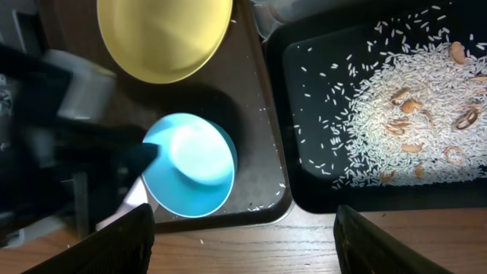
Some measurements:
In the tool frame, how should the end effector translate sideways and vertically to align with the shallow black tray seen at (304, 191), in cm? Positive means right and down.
(7.1, 10.3)

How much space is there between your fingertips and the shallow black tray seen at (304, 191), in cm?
20.1

